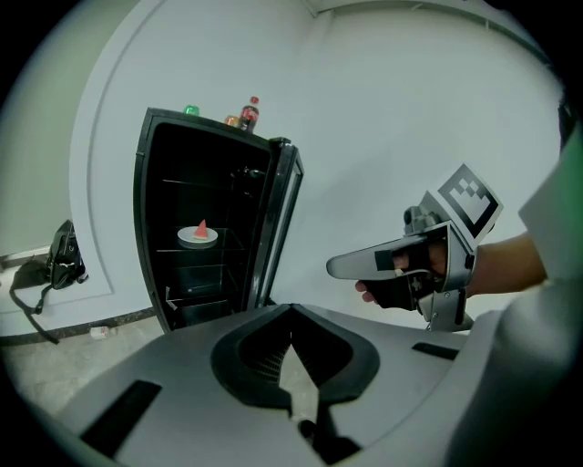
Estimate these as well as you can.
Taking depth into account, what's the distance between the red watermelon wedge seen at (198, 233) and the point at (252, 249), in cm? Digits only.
22.3
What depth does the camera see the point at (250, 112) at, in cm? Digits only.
37.3
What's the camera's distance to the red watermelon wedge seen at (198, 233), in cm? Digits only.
46.7
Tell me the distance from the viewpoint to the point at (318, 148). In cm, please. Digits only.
73.9
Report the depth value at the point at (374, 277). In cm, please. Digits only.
12.4
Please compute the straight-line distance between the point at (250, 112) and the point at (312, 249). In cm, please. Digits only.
75.5
